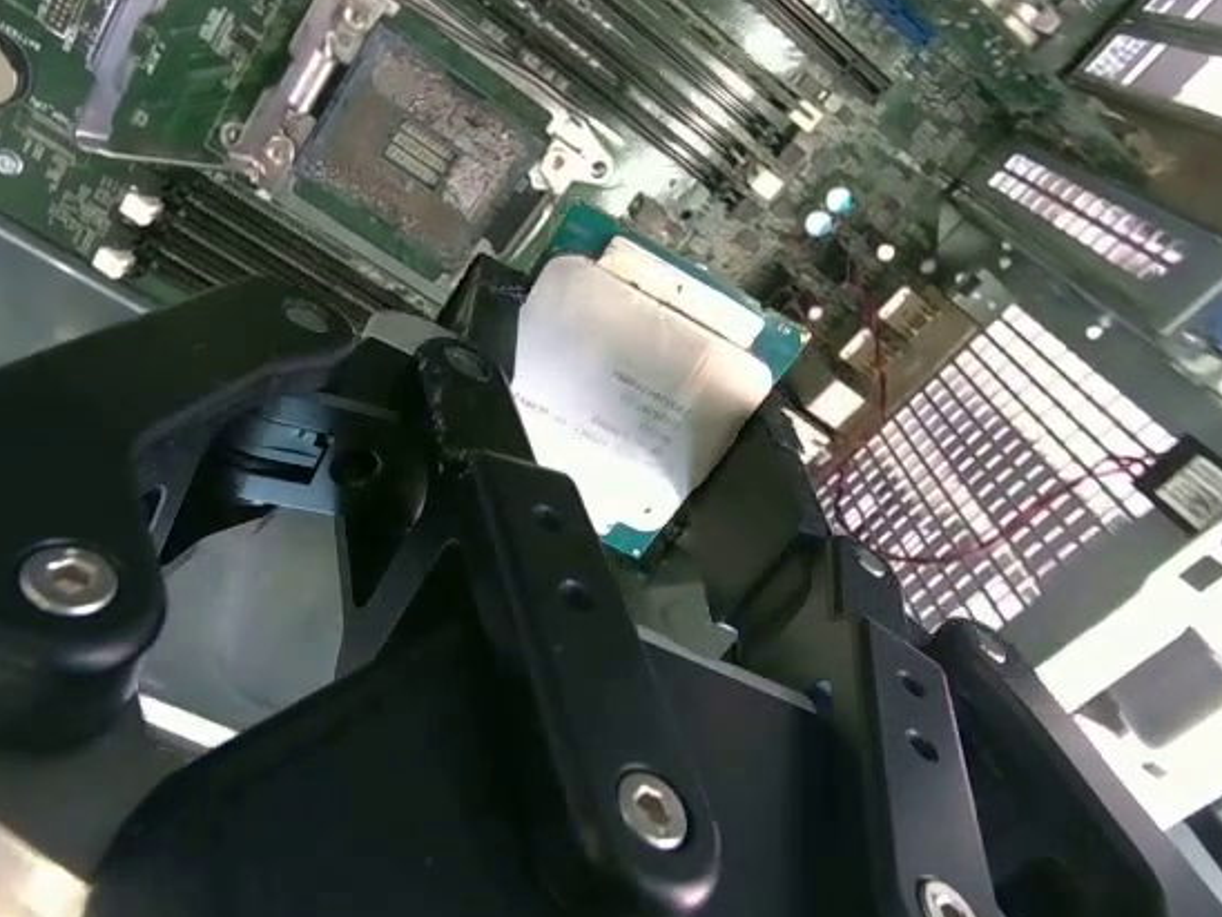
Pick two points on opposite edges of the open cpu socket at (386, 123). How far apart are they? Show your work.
True span ≈ 13.1 cm
Edge pixels: (112, 8), (558, 195)
Apparent span = √((558 − 112)² + (195 − 8)²) = 484 px
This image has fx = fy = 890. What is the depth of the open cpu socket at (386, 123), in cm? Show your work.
Distance from the camera = focal length × true span ÷ apparent span = 890 × 13.1 ÷ 484 = 24.1 cm
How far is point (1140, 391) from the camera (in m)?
0.209
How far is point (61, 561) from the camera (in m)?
0.064
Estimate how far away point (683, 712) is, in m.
0.085
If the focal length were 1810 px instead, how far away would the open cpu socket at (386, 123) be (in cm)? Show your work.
Distance from the camera = focal length × true span ÷ apparent span = 1810 × 13.1 ÷ 484 = 49.0 cm
